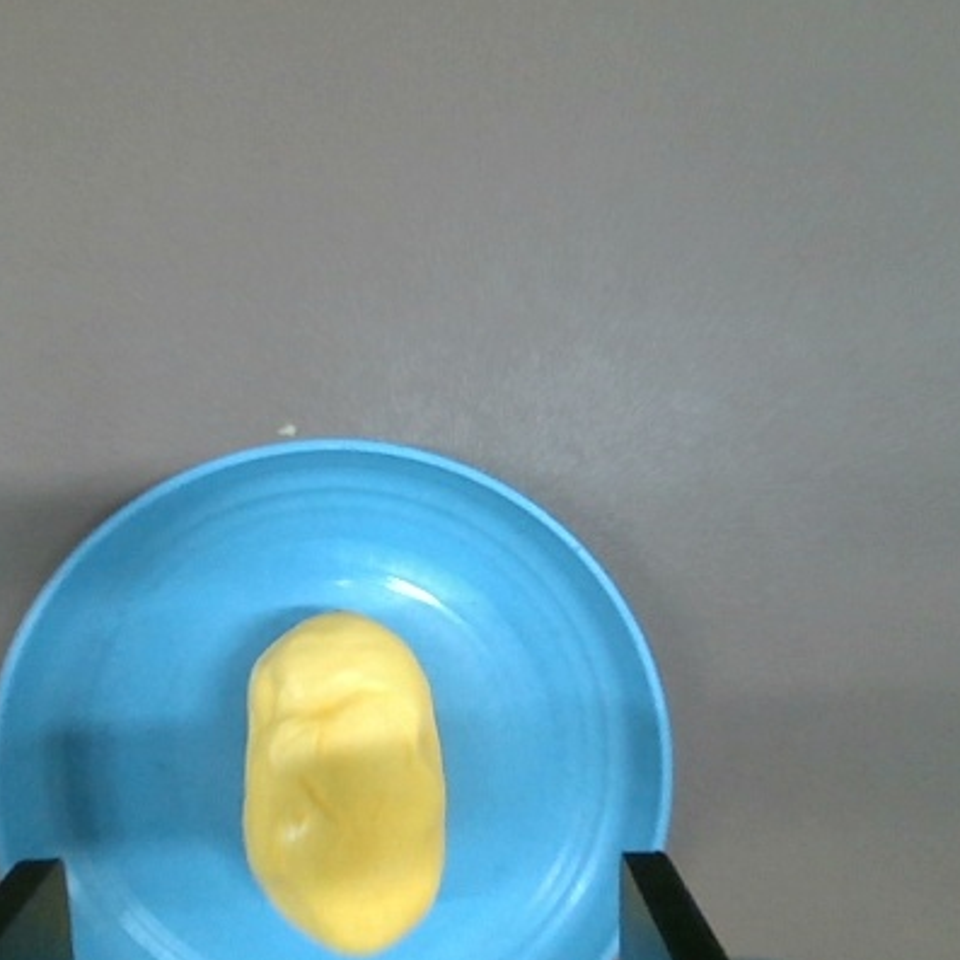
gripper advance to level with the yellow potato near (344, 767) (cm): 7.1
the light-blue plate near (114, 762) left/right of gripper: left
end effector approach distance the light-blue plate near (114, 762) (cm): 11.2
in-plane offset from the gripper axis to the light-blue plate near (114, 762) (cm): left by 7.5 / down by 2.0
